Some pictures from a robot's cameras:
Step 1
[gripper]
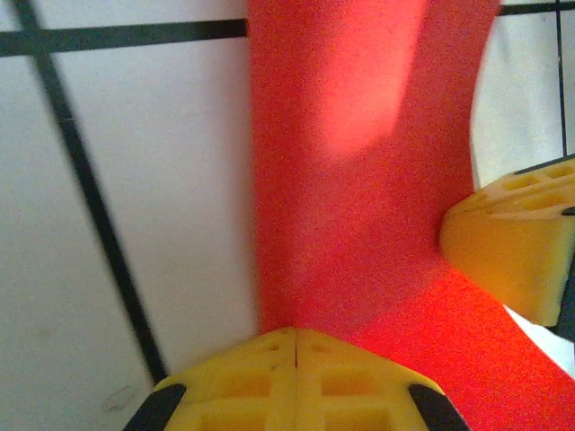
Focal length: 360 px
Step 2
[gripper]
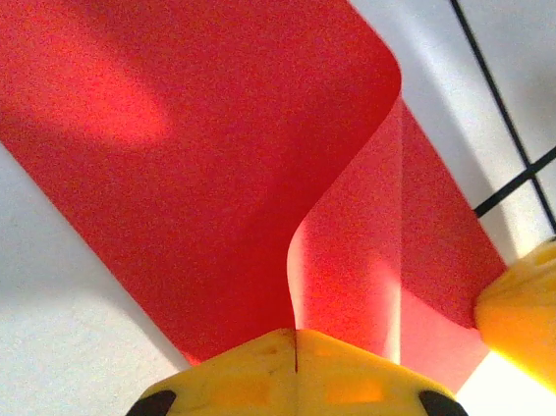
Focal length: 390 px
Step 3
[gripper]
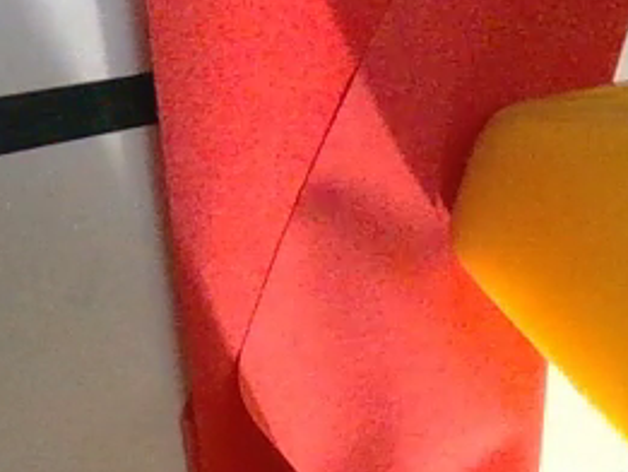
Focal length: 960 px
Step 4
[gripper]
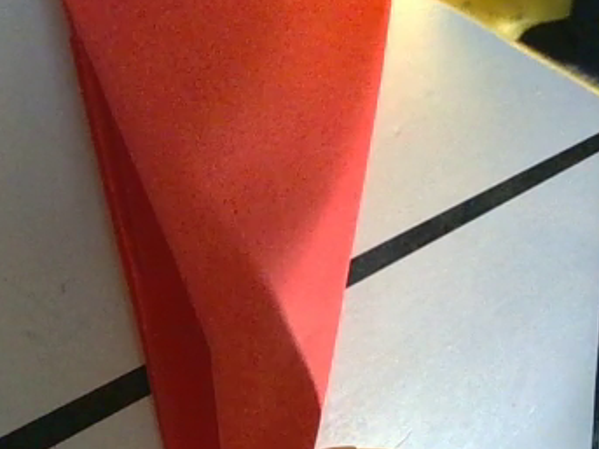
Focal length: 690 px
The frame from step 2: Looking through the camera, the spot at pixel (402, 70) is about 0.12 m away.
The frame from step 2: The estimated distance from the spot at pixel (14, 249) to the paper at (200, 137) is 0.05 m.
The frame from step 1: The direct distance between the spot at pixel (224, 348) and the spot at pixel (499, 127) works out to 0.13 m.
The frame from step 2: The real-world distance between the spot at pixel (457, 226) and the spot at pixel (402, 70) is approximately 0.05 m.
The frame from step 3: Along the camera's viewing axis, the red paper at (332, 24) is 0.09 m out.
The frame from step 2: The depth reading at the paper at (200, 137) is 0.10 m.
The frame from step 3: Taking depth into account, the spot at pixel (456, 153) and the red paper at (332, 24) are 0.02 m apart.
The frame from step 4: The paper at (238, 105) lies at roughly 0.08 m from the camera.
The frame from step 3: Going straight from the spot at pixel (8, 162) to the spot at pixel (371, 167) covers 0.04 m.
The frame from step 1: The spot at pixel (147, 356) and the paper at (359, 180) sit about 0.07 m from each other.
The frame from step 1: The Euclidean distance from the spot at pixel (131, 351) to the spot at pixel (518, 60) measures 0.17 m.
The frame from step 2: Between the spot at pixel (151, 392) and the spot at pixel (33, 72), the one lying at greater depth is the spot at pixel (33, 72).
